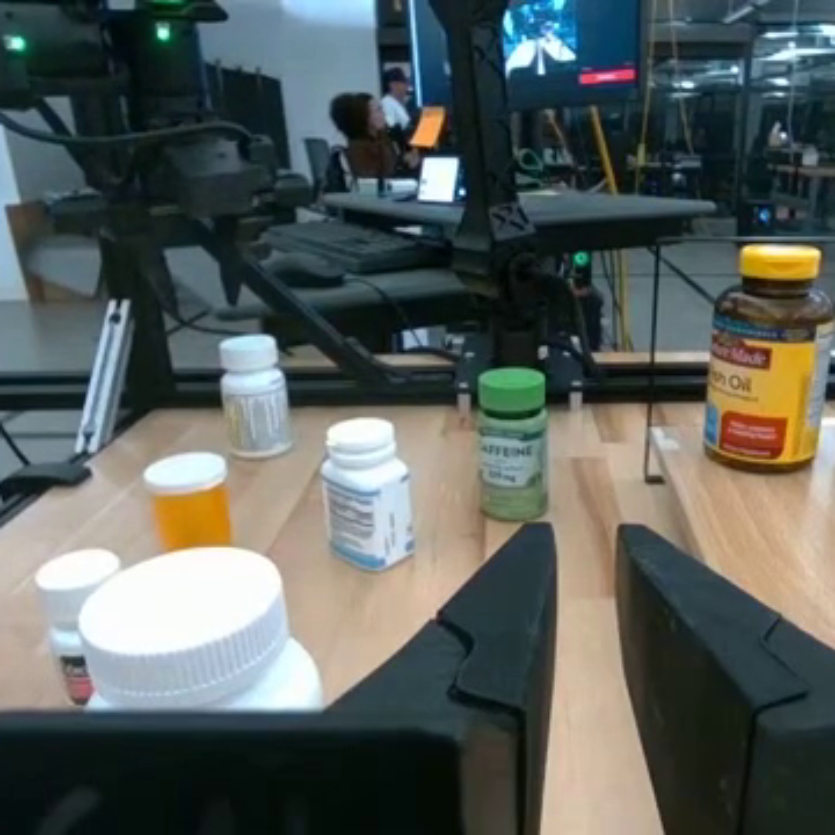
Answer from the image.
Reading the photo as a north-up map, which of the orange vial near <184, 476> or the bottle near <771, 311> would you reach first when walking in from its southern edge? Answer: the orange vial
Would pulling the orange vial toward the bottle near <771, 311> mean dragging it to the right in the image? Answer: yes
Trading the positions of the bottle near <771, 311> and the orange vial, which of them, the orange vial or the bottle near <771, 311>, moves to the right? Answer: the orange vial
